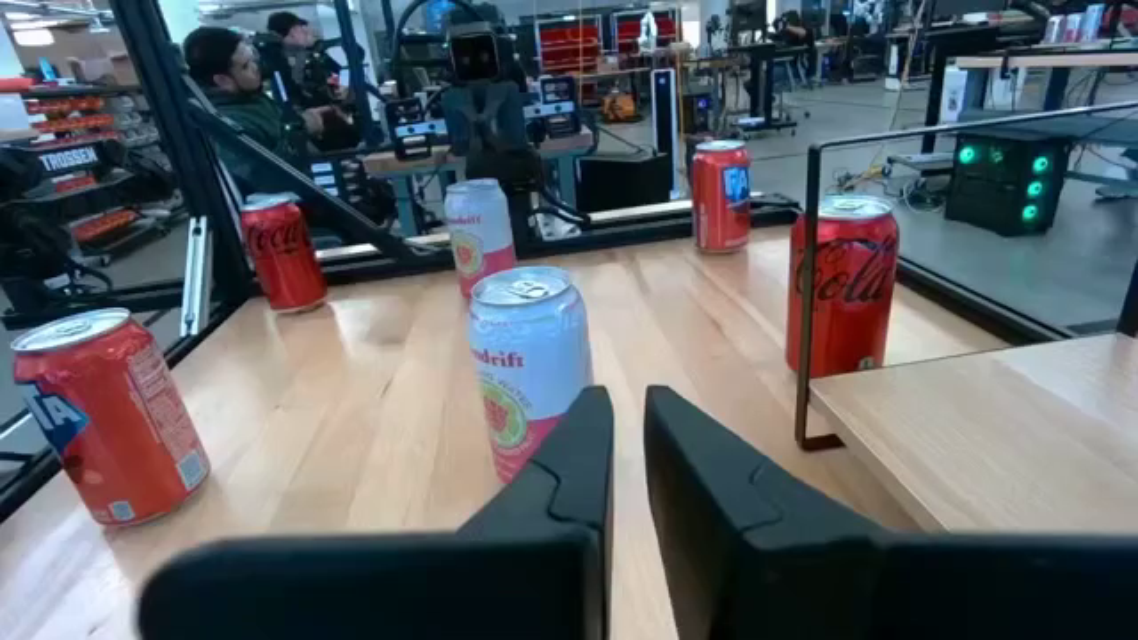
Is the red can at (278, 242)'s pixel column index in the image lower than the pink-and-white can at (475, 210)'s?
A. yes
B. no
A
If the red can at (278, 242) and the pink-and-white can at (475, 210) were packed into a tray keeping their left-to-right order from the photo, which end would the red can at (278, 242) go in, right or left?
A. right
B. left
B
